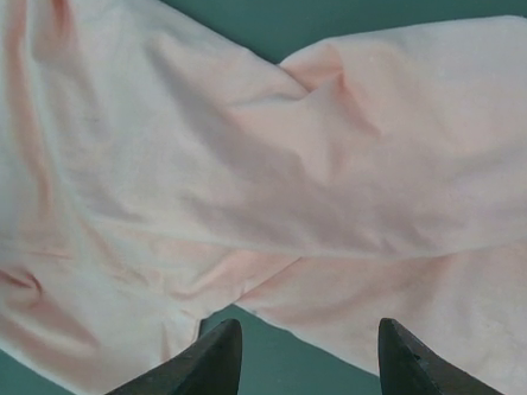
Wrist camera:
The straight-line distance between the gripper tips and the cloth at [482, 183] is 0.135 m.
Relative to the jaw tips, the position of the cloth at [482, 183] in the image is higher.
